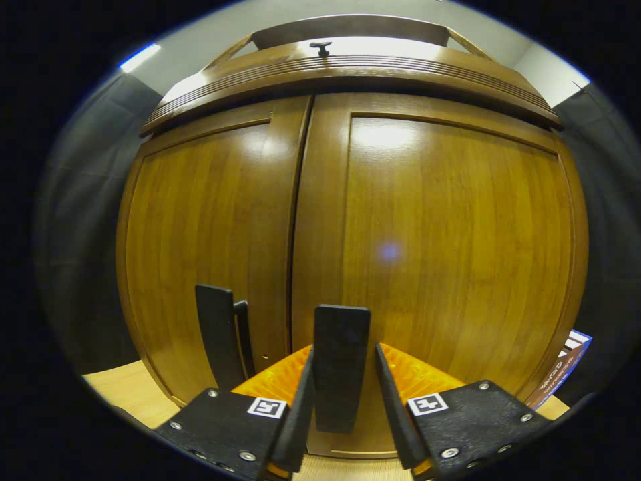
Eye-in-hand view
(1) What is the depth value of the surface at [276, 164]?
A) 10.0 inches
B) 4.2 inches
C) 6.5 inches
Solution: C
(2) How far does the surface at [181, 235] lie from the point of view of this shot?
A) 7.4 inches
B) 3.7 inches
C) 5.2 inches
D) 2.6 inches
Solution: A
(3) how far away is the surface at [282, 194] from the camera in this shot
A) 3.1 inches
B) 6.3 inches
C) 1.5 inches
Solution: B
(4) How far off is the surface at [344, 401] from whoever took this picture?
A) 1.9 inches
B) 4.1 inches
C) 0.9 inches
Solution: B
(5) Give me the direct distance from the surface at [475, 363] to the surface at [350, 138].
A) 15.8 inches
B) 9.4 inches
C) 26.5 inches
Solution: B
